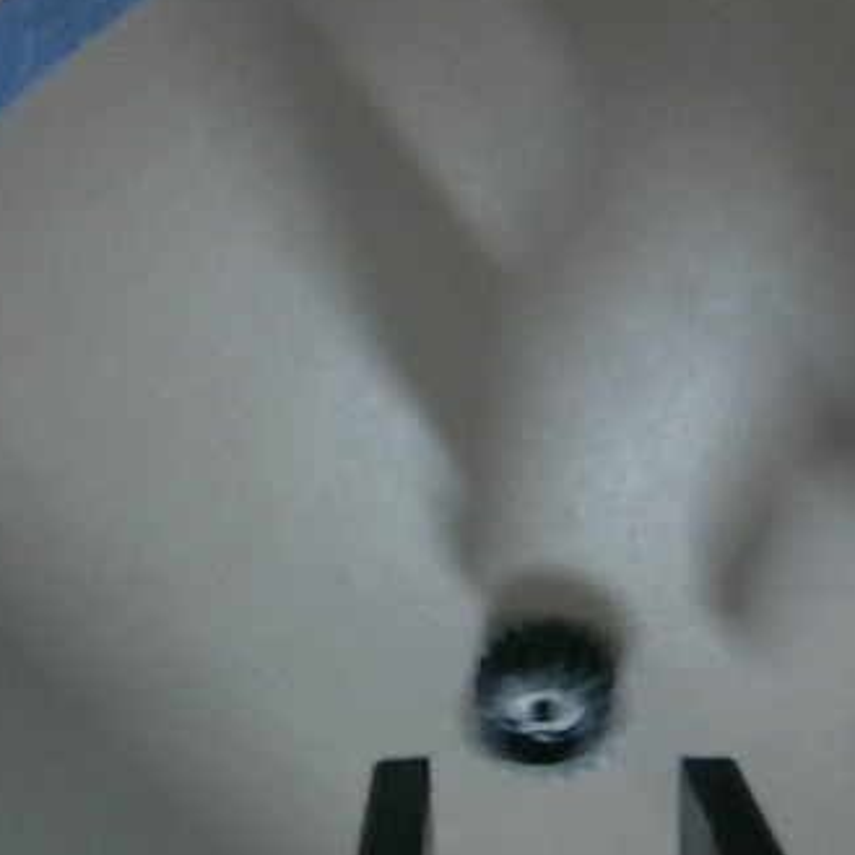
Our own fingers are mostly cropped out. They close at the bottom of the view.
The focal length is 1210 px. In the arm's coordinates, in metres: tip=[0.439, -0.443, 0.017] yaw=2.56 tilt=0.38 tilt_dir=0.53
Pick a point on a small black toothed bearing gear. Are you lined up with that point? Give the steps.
Small black toothed bearing gear: pixel (544, 689)
Spot straight below the gripper: (572, 699)
Gap right in the picture ≈ -0.005 m
Gap up in the picture ≈ 0.002 m
Picture right, in the arm's axes = (cos(yaw), sin(yaw)) = (cos(2.56), sin(2.56)) = (-0.836, 0.549)
Picture up, in the arm's axes = (-sin(yaw), cos(yaw)) = (-0.549, -0.836)
Move = gap right × picture right + gap up × picture up = -0.005 × (-0.836, 0.549) + 0.002 × (-0.549, -0.836) = (0.003, -0.004) m
Goal = tip + move = (0.439, -0.443) + (0.003, -0.004) = (0.442, -0.447) m
Length of the move = √(0.003² + (-0.004)²) = 0.005 m
Lined up (within 0.02 m)? 0.005 < 0.02, so yes
